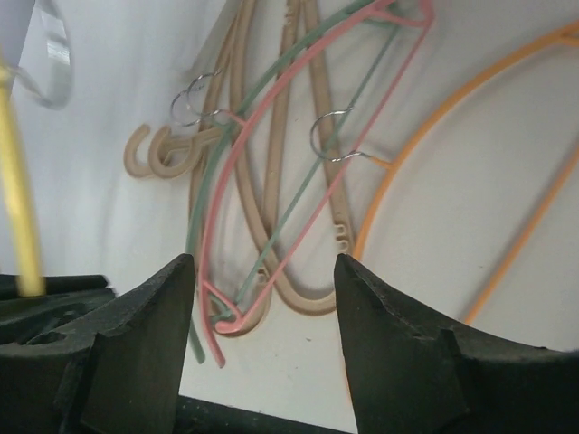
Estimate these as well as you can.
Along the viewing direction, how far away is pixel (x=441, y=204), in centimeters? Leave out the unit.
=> 33.1
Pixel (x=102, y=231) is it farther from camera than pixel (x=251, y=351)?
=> yes
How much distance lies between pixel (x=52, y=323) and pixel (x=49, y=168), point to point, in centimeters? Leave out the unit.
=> 42.4
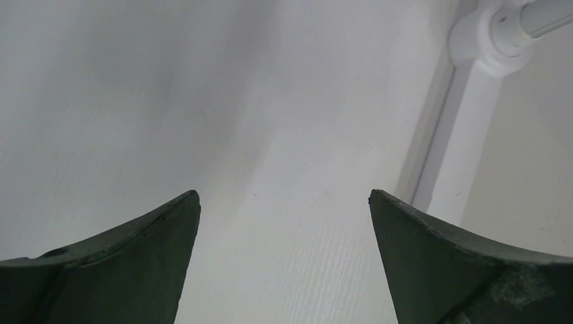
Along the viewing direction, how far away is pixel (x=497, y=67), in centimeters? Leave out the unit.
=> 21.9
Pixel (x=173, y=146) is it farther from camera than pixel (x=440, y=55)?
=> no
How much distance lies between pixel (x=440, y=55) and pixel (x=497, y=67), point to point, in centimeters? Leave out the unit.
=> 4.2
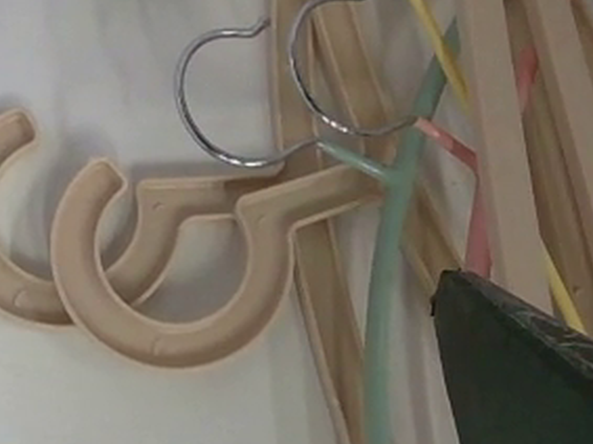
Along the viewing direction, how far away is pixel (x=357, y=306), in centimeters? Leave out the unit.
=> 31.9
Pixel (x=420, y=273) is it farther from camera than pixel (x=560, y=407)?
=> yes
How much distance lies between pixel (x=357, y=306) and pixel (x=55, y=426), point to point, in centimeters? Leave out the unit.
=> 11.0
